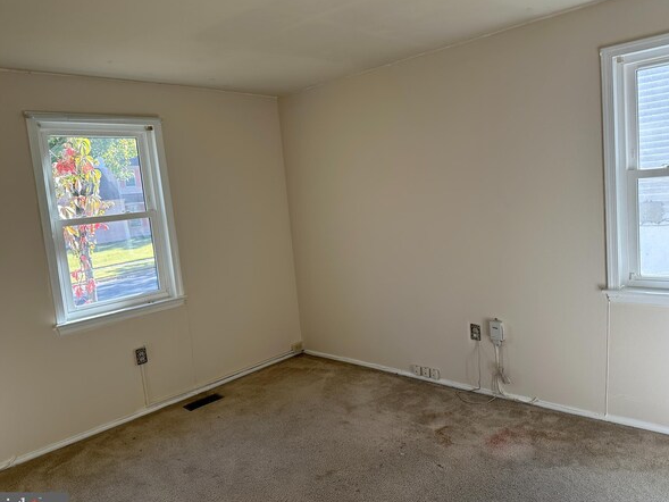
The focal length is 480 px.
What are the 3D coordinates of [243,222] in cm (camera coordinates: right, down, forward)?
(-75, -24, 397)

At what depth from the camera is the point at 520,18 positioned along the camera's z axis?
8.58 feet

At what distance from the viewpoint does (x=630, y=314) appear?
2.55 meters

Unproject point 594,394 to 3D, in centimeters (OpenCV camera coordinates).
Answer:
(150, 83, 273)

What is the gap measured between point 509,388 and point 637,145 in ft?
5.36

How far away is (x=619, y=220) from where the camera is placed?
8.35ft

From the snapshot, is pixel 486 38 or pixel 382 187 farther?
pixel 382 187

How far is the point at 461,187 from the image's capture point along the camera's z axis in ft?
10.2

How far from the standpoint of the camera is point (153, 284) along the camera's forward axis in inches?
140

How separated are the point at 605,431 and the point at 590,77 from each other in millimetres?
1921

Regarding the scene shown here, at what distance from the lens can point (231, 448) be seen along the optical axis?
111 inches

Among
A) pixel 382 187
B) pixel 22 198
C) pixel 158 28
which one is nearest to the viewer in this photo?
pixel 158 28

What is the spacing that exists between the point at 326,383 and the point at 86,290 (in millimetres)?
1809

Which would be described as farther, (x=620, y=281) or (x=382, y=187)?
(x=382, y=187)

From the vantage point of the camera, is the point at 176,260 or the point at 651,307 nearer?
the point at 651,307

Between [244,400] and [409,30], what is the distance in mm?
2675

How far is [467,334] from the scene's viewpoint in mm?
3237

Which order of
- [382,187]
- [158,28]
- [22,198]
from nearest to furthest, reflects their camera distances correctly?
[158,28], [22,198], [382,187]

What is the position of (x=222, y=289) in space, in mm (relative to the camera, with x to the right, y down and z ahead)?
(-901, 305, 3847)

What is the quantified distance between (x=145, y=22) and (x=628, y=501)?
10.0 feet

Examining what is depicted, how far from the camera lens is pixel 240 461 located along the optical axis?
2656 millimetres

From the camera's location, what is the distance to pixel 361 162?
12.0 ft

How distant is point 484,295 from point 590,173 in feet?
3.24
